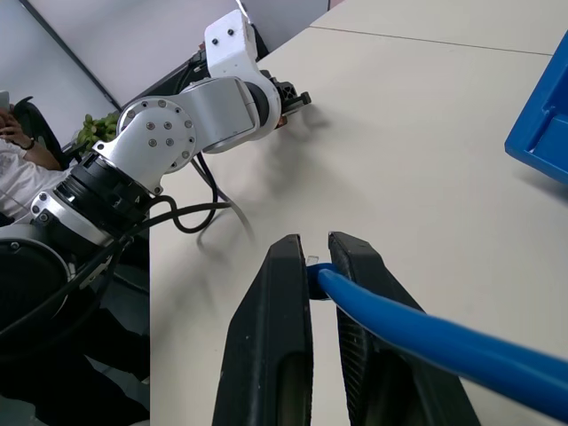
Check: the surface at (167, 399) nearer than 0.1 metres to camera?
No

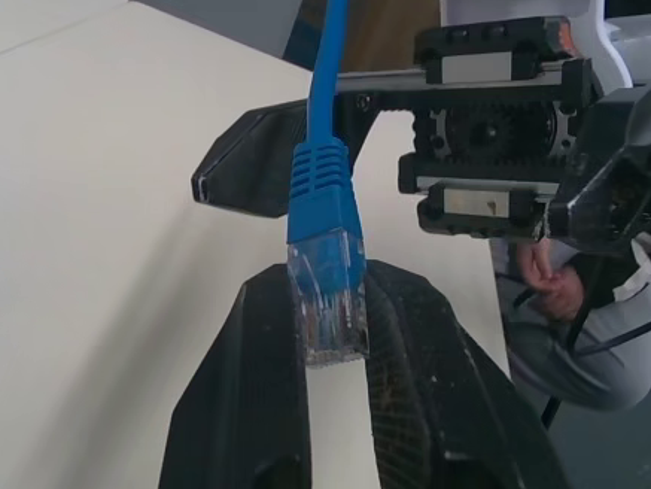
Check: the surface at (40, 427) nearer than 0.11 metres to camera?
No

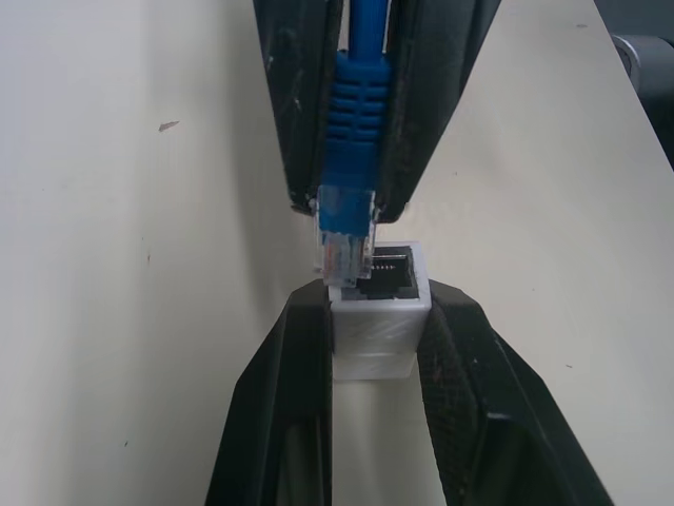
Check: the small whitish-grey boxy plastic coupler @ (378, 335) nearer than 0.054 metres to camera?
No

